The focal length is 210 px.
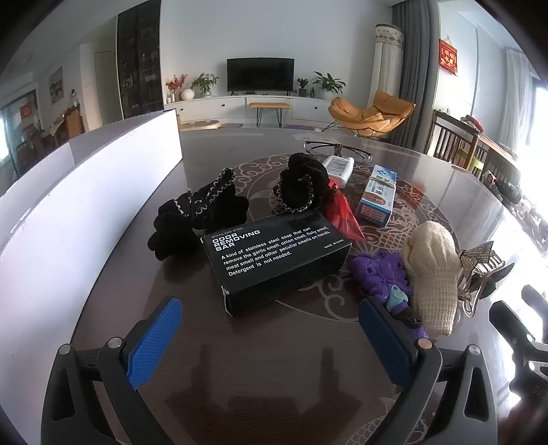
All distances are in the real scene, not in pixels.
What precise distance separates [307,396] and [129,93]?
12.538ft

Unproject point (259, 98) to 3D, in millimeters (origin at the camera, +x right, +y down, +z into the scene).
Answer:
(-112, -1788, 2291)

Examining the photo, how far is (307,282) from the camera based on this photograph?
161mm

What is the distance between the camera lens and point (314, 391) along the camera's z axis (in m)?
0.107

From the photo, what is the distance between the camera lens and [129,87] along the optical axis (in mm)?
2113

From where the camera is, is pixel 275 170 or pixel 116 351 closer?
pixel 116 351

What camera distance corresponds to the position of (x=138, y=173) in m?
0.222

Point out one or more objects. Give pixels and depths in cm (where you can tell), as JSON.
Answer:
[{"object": "long white box", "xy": [86, 205]}, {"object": "cream knit mitt", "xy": [433, 274], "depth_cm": 13.2}, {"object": "white bottle", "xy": [339, 166], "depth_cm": 31.0}, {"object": "dark table", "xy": [260, 370], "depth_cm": 11.8}, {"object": "black soap box", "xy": [274, 255], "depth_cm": 14.4}, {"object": "purple toy", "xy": [380, 274], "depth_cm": 15.1}]

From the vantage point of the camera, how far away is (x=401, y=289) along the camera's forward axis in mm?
143

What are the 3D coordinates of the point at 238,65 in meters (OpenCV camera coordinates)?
(-0.386, -2.281, 2.082)

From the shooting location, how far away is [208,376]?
0.370ft

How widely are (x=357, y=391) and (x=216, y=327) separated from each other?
109 mm

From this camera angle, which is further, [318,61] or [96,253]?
[318,61]

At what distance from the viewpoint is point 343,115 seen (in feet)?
5.462

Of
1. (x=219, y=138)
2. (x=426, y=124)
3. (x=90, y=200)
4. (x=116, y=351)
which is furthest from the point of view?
(x=426, y=124)

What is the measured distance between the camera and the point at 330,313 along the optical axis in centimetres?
15.0

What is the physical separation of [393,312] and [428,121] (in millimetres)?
2675

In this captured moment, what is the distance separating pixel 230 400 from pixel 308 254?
0.112 m
